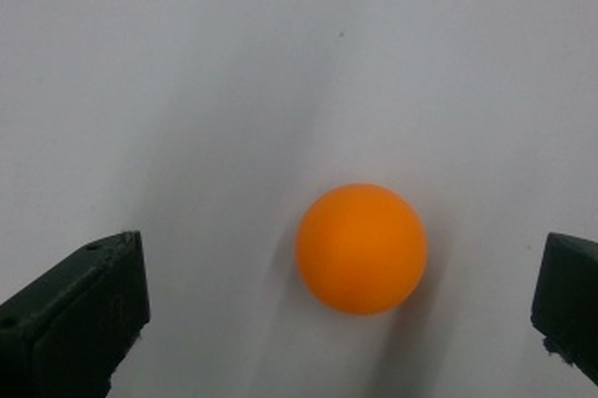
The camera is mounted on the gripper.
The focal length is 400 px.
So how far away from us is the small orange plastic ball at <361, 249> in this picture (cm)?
approx. 11 cm
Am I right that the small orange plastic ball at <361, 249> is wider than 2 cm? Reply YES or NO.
YES
